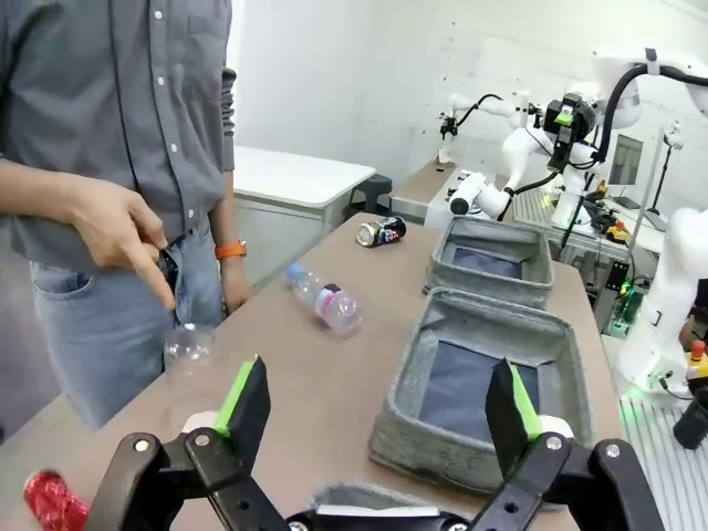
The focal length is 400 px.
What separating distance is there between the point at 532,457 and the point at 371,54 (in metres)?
3.79

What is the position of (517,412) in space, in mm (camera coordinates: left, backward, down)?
(-46, -108, 42)

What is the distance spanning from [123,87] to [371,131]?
11.338ft

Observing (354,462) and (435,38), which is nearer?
(354,462)

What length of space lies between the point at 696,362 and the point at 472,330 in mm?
672

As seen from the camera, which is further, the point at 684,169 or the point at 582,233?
the point at 684,169

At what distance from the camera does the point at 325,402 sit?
0.46 meters

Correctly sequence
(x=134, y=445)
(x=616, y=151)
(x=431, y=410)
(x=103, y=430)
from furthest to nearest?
(x=616, y=151), (x=431, y=410), (x=103, y=430), (x=134, y=445)

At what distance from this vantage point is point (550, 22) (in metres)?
2.71

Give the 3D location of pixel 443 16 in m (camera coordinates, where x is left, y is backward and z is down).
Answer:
(-0.729, -2.977, -2.225)

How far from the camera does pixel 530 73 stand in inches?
117.15

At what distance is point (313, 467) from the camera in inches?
14.61

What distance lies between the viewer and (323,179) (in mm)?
1362

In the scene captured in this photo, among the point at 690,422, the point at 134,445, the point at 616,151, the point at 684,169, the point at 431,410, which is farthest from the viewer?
the point at 684,169

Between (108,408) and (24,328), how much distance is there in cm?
116.2

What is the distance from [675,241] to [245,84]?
225.9 centimetres

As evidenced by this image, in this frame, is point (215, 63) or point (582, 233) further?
point (582, 233)

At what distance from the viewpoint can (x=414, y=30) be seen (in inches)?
122.27

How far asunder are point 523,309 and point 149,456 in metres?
0.55

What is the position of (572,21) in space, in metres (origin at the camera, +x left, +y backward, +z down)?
(-1.825, -2.629, -2.135)

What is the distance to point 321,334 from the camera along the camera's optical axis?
575 millimetres

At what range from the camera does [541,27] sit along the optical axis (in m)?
2.75

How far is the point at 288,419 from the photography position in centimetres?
42.4
